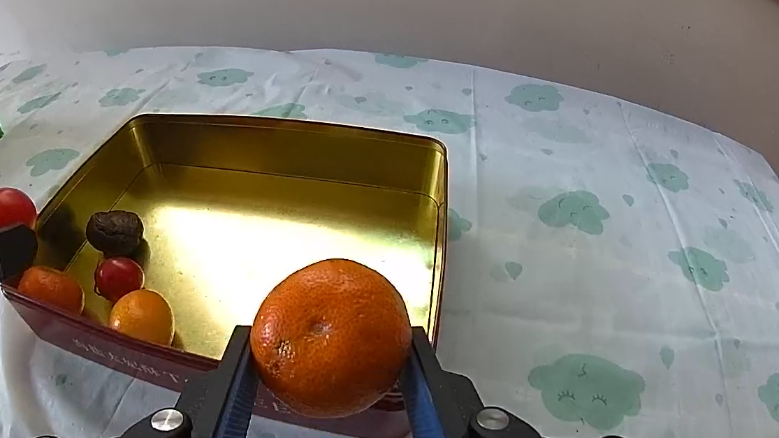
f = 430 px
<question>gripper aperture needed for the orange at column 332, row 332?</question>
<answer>Close to 3.9 cm.</answer>
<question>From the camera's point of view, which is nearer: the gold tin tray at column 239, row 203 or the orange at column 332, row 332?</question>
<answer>The orange is closer to the camera.</answer>
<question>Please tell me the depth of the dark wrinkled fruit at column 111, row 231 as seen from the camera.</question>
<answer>The camera is 24.6 cm from the dark wrinkled fruit at column 111, row 231.</answer>
